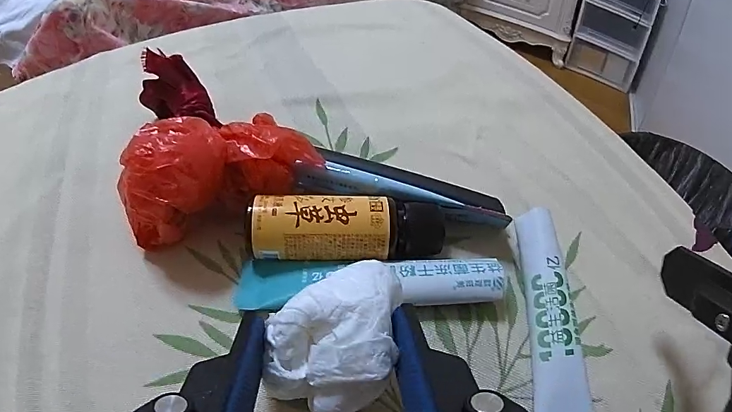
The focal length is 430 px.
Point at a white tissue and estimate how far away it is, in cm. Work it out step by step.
Location: (330, 348)
Opposite edges: (266, 337), (394, 344)
Size in pixels = √((394 − 266)² + (344 − 337)²) = 128 px
True size ≈ 3.3 cm
Distance from the camera = focal length × true size / size in pixels = 430 × 3.3 / 128 = 11.1 cm
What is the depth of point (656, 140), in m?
0.344
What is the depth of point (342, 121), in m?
0.223
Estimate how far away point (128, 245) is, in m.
0.168
